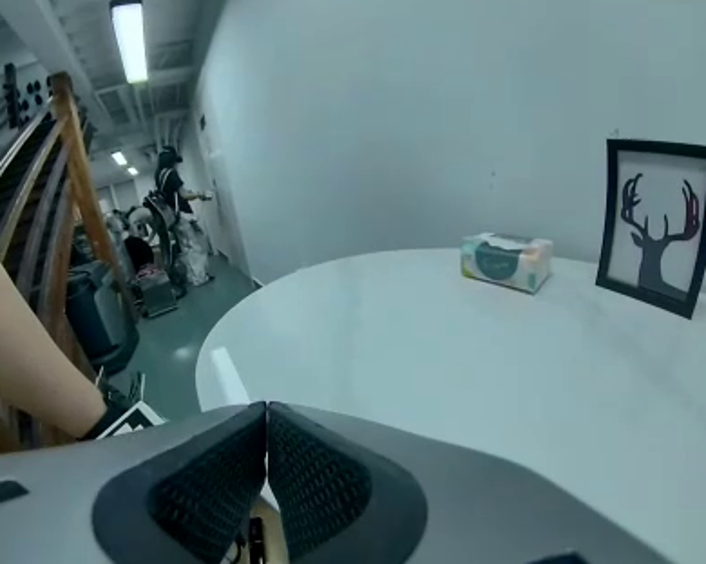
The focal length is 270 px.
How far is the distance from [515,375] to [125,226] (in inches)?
136.10

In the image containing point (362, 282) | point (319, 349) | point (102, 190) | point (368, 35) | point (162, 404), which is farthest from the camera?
point (102, 190)

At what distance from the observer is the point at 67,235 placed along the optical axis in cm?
118.4

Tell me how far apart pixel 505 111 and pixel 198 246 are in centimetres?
293.8

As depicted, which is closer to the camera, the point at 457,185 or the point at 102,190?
the point at 457,185

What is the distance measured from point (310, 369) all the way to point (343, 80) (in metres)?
0.884

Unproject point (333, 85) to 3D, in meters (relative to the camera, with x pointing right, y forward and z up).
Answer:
(-0.030, 0.811, 0.659)

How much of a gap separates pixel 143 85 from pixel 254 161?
205.2 cm

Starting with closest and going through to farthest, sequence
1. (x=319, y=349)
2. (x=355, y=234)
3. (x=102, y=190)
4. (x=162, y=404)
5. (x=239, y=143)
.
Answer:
(x=319, y=349) < (x=355, y=234) < (x=162, y=404) < (x=239, y=143) < (x=102, y=190)

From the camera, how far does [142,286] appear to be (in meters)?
1.963

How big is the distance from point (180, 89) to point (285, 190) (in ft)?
8.760

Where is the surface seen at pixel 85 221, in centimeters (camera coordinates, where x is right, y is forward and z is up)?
(-213.4, 151.0, 50.7)

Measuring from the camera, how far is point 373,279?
1.634 ft

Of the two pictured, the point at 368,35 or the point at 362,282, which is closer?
the point at 362,282

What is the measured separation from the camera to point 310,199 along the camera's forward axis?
1.208 meters

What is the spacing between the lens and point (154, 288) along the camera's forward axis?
2.043 metres

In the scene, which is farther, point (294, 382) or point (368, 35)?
point (368, 35)

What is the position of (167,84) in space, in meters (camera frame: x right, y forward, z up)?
(-1.853, 2.073, 2.191)

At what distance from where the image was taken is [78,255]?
1589mm

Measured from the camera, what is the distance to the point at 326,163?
39.78 inches

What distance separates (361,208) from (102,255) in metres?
2.211

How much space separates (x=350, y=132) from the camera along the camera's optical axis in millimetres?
852

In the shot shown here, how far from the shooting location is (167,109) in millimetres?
2625
